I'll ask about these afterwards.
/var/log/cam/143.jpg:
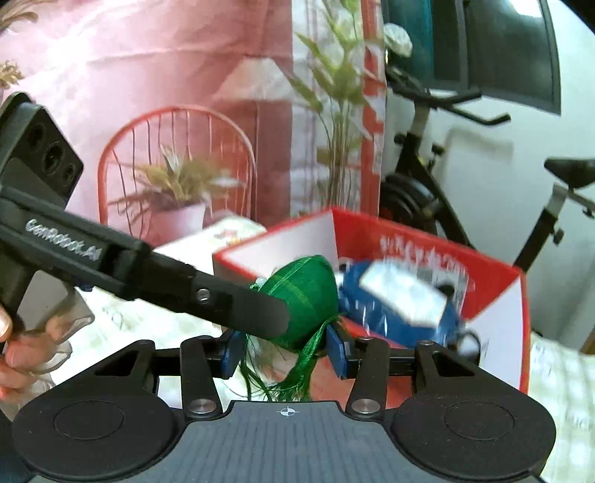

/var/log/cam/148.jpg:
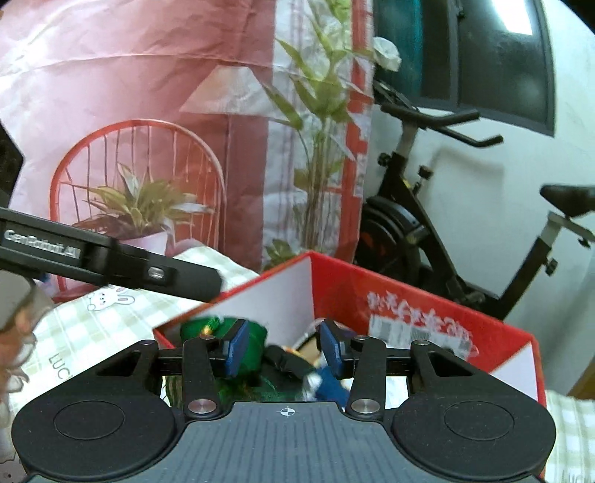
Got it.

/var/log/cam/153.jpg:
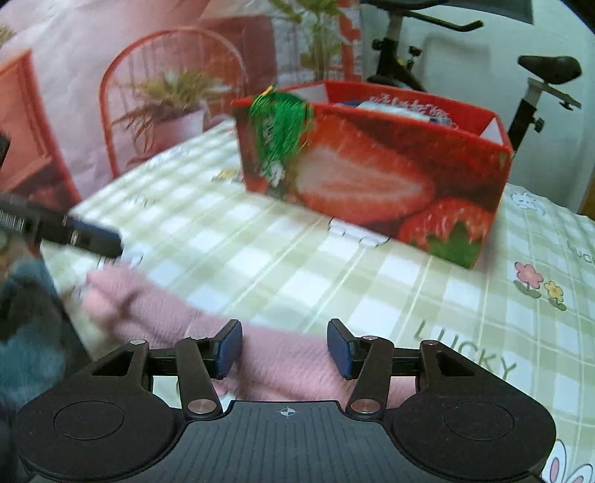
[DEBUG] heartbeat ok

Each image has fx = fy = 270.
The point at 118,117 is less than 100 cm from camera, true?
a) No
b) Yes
b) Yes
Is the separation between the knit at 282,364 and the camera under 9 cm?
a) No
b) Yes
a) No
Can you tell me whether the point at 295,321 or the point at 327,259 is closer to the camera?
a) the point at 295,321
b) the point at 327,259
a) the point at 295,321
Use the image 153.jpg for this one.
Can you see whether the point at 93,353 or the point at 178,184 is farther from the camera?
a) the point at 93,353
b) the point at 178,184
b) the point at 178,184
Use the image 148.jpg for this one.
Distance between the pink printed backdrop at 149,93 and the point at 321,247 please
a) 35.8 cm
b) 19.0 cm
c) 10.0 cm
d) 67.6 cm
d) 67.6 cm
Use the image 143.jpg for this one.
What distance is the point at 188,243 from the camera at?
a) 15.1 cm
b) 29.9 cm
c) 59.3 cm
c) 59.3 cm
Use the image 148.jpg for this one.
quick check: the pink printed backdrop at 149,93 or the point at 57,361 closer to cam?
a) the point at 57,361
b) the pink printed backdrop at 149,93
a) the point at 57,361
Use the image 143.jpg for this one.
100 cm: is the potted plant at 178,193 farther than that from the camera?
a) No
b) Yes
a) No
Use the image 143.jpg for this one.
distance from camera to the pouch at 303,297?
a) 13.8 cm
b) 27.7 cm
a) 13.8 cm
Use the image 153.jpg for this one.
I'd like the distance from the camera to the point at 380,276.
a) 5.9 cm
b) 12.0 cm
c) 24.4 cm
c) 24.4 cm
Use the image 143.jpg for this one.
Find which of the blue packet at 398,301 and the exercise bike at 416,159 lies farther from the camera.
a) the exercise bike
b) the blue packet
a) the exercise bike
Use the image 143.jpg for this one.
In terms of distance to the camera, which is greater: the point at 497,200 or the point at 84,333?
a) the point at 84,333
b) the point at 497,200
b) the point at 497,200
